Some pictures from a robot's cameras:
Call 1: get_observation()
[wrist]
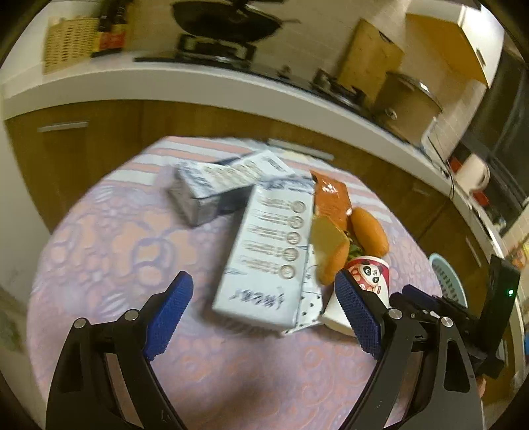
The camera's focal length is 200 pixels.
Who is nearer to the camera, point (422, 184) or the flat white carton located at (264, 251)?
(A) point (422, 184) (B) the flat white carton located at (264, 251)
(B) the flat white carton located at (264, 251)
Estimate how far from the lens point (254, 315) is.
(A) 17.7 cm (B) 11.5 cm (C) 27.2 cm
(B) 11.5 cm
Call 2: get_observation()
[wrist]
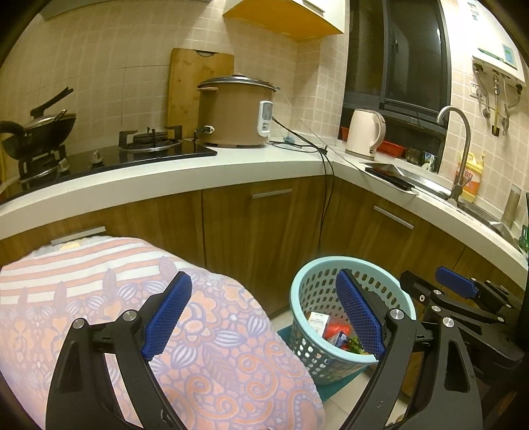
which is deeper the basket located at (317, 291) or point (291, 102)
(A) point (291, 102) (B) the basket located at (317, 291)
(A) point (291, 102)
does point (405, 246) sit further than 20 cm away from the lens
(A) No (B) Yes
(B) Yes
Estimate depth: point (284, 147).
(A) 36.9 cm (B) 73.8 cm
(B) 73.8 cm
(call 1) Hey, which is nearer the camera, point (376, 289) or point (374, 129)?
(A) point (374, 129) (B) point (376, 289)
(B) point (376, 289)
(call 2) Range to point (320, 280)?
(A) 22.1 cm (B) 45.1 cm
(B) 45.1 cm
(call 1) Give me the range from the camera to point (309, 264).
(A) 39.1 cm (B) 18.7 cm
(B) 18.7 cm
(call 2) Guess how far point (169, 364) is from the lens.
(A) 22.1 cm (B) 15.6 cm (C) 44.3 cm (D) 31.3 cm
(B) 15.6 cm
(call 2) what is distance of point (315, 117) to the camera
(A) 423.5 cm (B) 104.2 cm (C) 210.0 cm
(B) 104.2 cm
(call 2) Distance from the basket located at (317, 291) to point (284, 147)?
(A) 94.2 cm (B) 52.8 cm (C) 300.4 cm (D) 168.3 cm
(B) 52.8 cm
